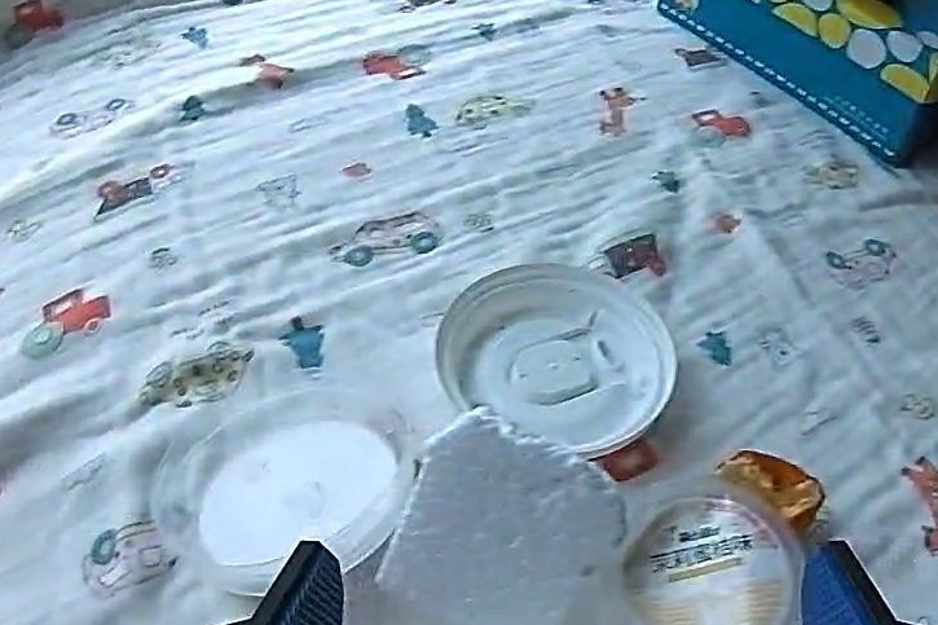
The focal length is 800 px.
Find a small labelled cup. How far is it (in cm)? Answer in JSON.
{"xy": [712, 585], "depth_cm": 24.9}
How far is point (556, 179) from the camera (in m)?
0.414
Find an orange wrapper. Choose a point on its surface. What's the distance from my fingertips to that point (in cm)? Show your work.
Where the fingertips would meet: pixel (565, 557), depth ≈ 13.1 cm
Orange wrapper: pixel (776, 484), depth ≈ 27.1 cm
Forward = object depth - fingertip depth = 27.1 - 13.1 = 14.0 cm
Right of the fingertips ≈ 7.4 cm
Down from the fingertips ≈ 1.2 cm
Straight-line distance = √(forward² + right² + down²) = √(14.0² + 7.4² + 1.2²) = 15.9 cm
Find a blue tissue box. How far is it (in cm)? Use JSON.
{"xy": [827, 25], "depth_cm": 45.0}
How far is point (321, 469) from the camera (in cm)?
28.1
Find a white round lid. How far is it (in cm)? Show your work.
Position in the image: (558, 365)
Opposite edges: (451, 305), (670, 400)
Apparent span = √((670 - 451)² + (400 - 305)²) = 239 px
Real span ≈ 9.8 cm
Distance = focal length · real span / apparent span = 800 · 9.8 / 239 = 32.8 cm
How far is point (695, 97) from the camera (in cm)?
48.7
